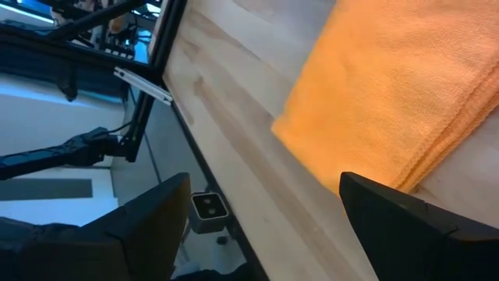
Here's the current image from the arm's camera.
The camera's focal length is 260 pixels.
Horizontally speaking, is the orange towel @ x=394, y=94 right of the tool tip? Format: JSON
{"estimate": true}
